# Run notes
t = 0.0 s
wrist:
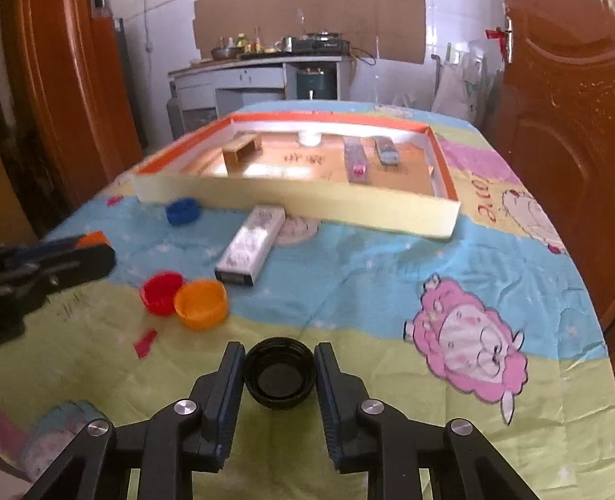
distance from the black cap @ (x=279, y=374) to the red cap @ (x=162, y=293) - 9.8cm
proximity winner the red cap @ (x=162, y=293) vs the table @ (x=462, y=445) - the table
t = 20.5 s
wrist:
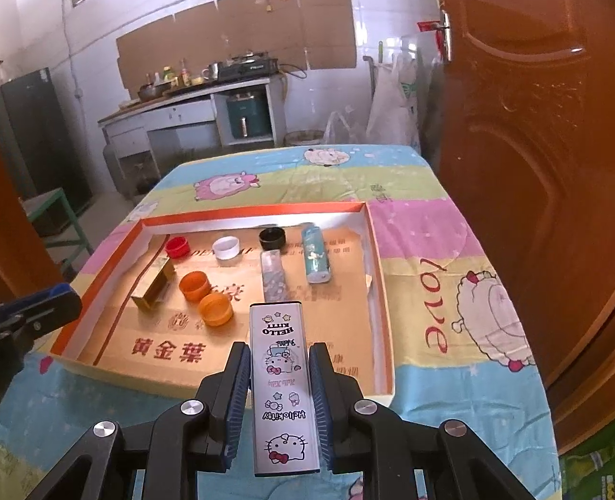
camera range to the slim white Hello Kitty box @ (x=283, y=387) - 10.9cm
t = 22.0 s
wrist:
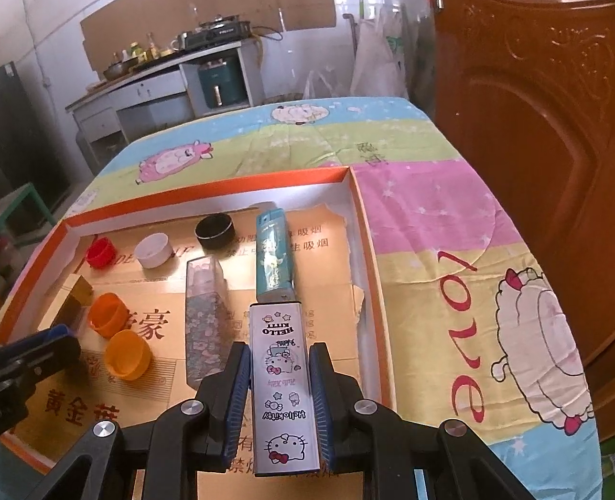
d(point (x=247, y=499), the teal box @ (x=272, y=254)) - 14.0cm
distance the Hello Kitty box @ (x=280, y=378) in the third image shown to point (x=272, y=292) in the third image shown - 5.9cm
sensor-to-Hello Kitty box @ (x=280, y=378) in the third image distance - 11.2cm
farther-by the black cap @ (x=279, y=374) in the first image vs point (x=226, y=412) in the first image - 4.3cm
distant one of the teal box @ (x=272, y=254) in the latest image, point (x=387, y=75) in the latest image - point (x=387, y=75) in the latest image
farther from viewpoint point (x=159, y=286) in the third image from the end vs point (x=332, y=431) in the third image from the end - point (x=159, y=286) in the third image from the end
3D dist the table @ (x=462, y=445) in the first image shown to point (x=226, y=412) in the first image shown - 6.8cm
